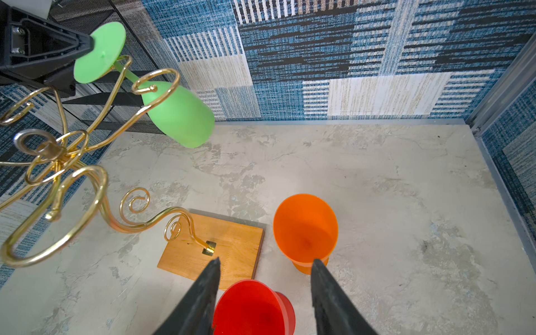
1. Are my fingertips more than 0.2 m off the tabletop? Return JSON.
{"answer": true}
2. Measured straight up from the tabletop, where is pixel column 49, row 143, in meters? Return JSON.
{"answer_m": 0.332}
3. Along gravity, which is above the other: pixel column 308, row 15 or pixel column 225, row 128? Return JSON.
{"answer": "pixel column 308, row 15"}
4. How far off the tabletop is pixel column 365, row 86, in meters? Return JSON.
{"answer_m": 0.077}
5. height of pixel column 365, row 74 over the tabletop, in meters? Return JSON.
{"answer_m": 0.110}
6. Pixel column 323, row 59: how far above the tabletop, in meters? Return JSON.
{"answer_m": 0.152}
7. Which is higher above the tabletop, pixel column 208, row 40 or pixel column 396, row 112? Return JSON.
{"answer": "pixel column 208, row 40"}
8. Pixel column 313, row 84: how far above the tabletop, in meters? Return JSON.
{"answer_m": 0.092}
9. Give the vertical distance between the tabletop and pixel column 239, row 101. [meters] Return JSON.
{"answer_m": 0.053}
